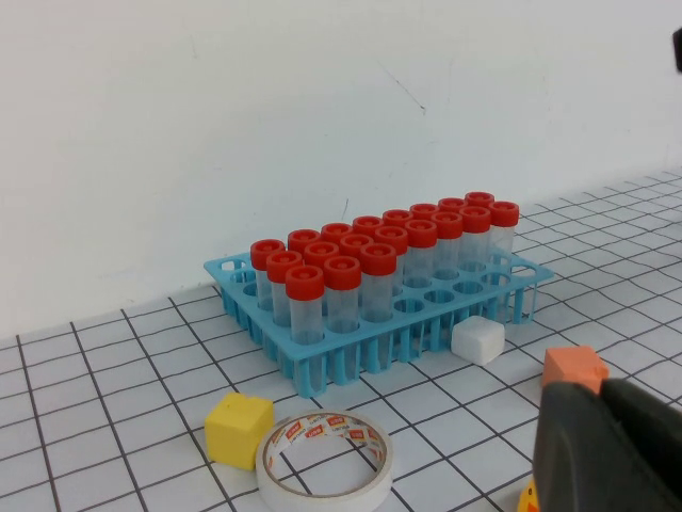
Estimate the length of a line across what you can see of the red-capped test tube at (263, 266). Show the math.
Real span ≈ 5.2 cm
Endpoints: (257, 297), (269, 239)
Span in the image = √((269 - 257)² + (297 - 239)²) = 59 px
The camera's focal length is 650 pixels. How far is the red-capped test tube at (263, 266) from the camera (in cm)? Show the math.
Depth = focal length · real span / span in the image = 650 · 5.2 / 59 = 57.3 cm
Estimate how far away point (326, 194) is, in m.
0.785
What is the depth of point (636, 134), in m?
1.086
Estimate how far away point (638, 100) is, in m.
1.056
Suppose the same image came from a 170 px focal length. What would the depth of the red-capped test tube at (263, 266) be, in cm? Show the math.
Depth = focal length · real span / span in the image = 170 · 5.2 / 59 = 15.0 cm
